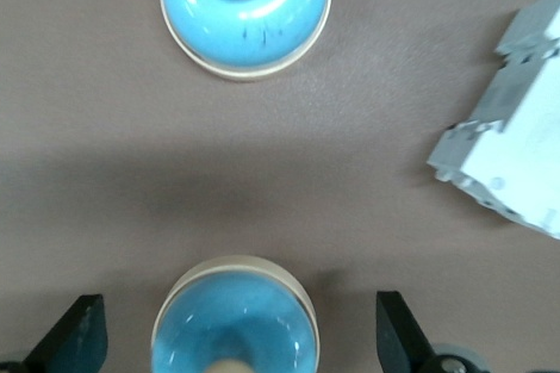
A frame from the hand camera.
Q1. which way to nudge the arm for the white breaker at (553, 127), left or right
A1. That's right.

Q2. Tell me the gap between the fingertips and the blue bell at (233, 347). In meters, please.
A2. About 0.018 m from the blue bell at (233, 347).

